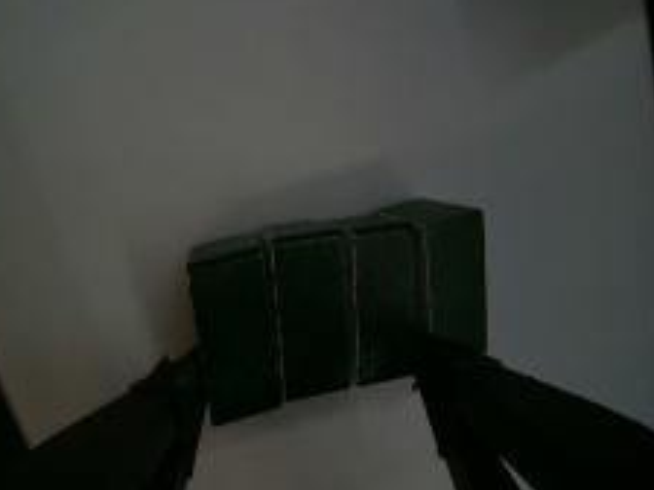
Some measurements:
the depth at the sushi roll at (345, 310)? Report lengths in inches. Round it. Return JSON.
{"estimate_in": 5}
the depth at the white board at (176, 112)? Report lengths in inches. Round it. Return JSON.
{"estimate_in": 7}
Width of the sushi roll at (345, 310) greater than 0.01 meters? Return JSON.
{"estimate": true}
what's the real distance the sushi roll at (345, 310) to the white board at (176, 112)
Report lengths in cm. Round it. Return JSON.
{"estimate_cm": 8}
